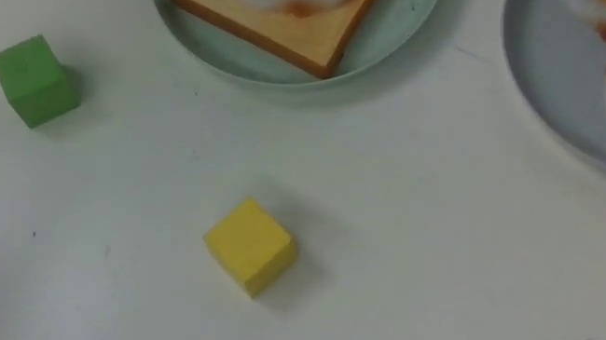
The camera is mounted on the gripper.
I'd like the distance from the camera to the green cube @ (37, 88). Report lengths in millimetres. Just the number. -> 495
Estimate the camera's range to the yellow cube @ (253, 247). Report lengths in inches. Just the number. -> 17
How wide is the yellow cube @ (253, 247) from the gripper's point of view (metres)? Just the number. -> 0.04
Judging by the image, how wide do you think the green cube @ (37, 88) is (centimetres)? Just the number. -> 4
